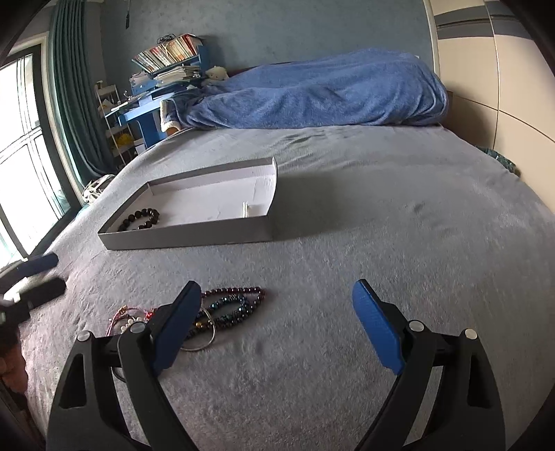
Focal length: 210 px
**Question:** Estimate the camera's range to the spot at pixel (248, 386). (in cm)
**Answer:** 12.4

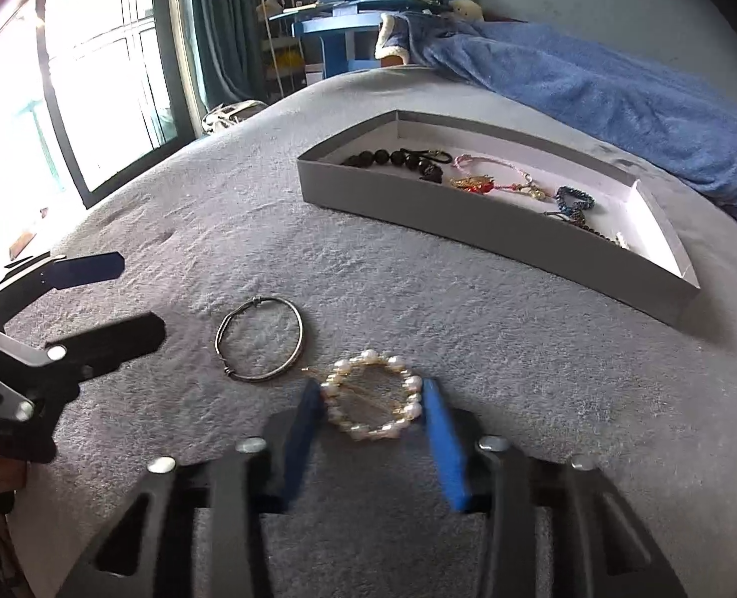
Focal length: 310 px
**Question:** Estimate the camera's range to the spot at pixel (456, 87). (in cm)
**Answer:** 65.8

